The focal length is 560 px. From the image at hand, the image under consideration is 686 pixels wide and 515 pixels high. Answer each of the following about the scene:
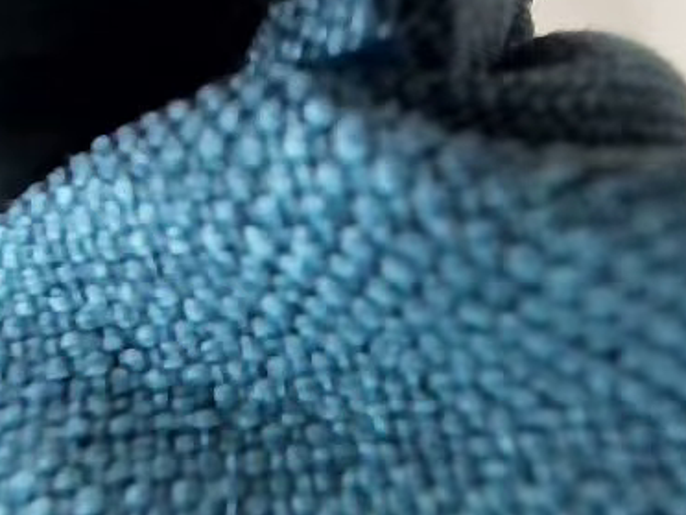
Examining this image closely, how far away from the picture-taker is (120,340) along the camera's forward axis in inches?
2.47

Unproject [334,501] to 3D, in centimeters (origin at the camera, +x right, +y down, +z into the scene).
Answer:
(-0.1, 2.1, 4.7)

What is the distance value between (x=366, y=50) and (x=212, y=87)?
21 millimetres

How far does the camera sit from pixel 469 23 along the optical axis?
0.055 metres

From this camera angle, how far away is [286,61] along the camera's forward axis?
0.061 m

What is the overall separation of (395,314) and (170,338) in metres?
0.027

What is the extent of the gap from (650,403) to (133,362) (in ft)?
0.163

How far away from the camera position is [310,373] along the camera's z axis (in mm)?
50

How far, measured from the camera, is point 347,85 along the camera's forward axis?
5.2 cm

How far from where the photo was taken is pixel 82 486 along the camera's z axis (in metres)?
0.056

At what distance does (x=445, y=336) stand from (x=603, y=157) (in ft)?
0.065

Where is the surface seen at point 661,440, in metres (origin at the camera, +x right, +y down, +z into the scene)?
(0.023, 0.014, 0.046)

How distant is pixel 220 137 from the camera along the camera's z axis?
60mm

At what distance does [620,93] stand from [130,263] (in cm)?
5.4

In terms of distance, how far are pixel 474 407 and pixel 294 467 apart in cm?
1.6

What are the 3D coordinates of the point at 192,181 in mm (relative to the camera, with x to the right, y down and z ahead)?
(-16, -8, 59)

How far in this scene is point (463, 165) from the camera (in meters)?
0.049

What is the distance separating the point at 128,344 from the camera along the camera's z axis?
0.205 ft
